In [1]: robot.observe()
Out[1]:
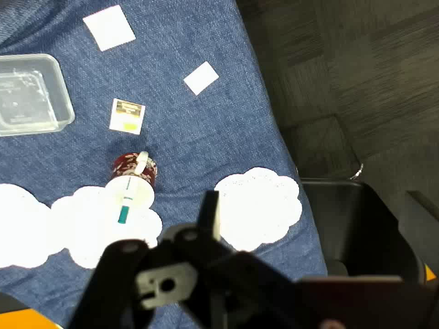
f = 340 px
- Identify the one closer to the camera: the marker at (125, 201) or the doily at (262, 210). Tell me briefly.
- It looks like the marker is nearer.
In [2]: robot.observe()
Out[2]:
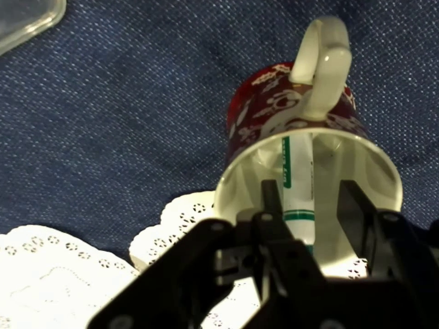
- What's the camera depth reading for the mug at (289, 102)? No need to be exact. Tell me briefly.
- I'd estimate 0.16 m.
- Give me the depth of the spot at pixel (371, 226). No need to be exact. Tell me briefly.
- Estimated at 0.12 m.
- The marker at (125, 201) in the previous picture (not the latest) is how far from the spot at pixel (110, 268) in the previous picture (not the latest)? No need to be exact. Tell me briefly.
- Roughly 0.60 m.
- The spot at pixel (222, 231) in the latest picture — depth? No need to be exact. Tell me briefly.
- The spot at pixel (222, 231) in the latest picture sits about 0.12 m away.
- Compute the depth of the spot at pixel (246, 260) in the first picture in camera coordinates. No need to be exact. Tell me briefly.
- It's 0.09 m away.
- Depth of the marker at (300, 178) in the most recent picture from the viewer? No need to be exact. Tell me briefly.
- About 0.17 m.
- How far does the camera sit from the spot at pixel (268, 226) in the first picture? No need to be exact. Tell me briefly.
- Close to 0.87 m.
